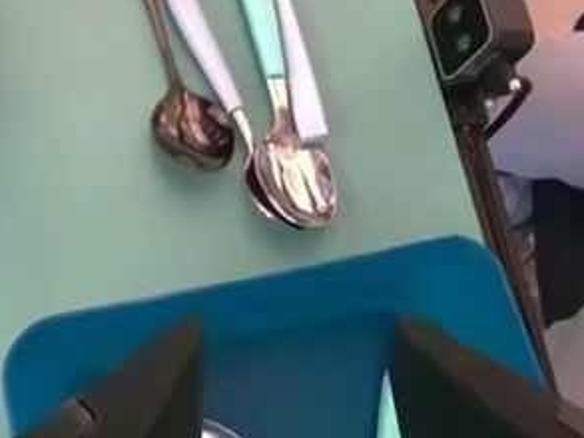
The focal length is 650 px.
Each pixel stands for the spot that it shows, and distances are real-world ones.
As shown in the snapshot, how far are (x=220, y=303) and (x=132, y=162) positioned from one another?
9.8 cm

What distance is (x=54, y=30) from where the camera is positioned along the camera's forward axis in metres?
0.314

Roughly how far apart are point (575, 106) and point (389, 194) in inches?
17.79

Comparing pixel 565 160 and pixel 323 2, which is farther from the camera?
pixel 565 160

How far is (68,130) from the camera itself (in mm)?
298

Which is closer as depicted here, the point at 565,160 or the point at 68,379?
the point at 68,379

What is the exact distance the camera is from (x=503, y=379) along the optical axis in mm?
82

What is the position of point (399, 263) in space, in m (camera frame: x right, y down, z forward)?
(0.043, 0.018, 0.264)

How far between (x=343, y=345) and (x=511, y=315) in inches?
3.10

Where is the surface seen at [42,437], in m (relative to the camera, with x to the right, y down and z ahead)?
(-0.025, 0.022, 0.063)

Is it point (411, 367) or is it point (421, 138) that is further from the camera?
point (421, 138)

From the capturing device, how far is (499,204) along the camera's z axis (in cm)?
35.1

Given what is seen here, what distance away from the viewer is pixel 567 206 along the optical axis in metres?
0.740

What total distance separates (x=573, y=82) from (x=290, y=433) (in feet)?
1.868

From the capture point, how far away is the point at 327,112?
342mm

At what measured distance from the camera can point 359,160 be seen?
0.337 metres

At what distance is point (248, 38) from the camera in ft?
1.133
